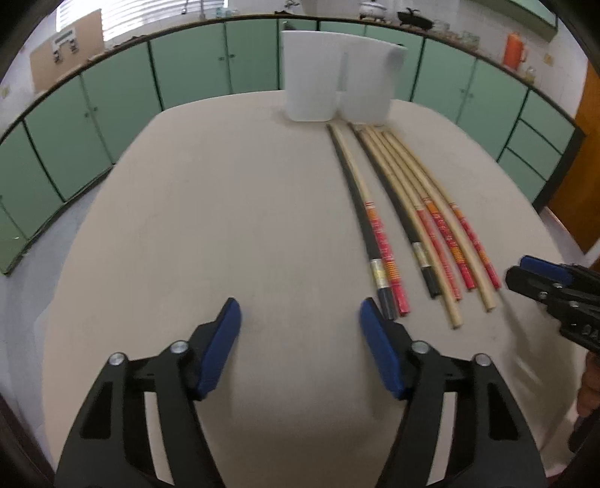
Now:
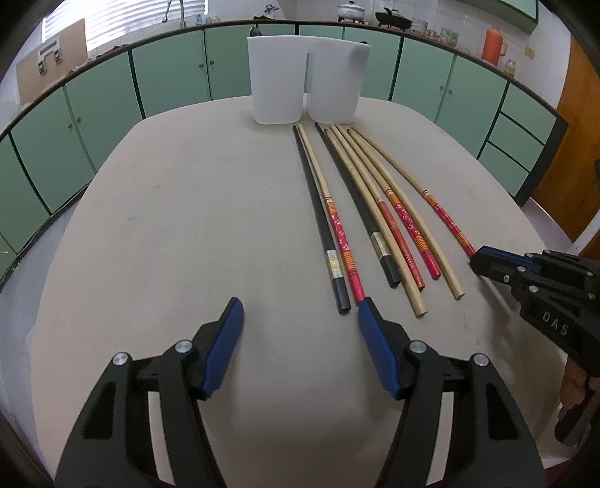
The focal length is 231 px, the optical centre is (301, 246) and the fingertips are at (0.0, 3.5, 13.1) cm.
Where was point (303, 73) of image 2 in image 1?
[337, 71]
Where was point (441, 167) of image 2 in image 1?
[471, 176]
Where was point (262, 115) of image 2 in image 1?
[295, 112]
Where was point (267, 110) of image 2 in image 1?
[301, 107]
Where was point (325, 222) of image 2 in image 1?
[367, 229]
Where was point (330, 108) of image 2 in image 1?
[363, 108]
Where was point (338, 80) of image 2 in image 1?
[373, 81]
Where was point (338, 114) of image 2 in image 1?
[370, 115]
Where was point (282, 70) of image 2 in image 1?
[317, 67]
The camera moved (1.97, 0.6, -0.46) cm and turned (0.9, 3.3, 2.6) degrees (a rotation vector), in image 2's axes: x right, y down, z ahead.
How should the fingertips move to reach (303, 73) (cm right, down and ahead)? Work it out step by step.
Same point in image 1: (337, 71)
Lens distortion: too large to triangulate
Estimated depth ≈ 22.3 cm
Right of the camera ≈ 0.2 cm
Down from the camera ≈ -21.0 cm
From the fingertips = (right, down, depth) - fingertips = (0.2, -21.0, 22.3) - (0.0, 3.5, 13.1) = (0.2, -24.5, 9.2) cm
Between the fingers? no
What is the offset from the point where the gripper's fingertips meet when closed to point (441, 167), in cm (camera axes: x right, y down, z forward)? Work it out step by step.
Same point in image 1: (471, 176)
Lens distortion: too large to triangulate
Estimated depth ≈ 23.4 cm
Right of the camera ≈ 17.2 cm
Down from the camera ≈ -9.7 cm
From the fingertips = (right, down, depth) - fingertips = (17.2, -9.7, 23.4) - (0.0, 3.5, 13.1) = (17.2, -13.2, 10.3) cm
Between the fingers? no
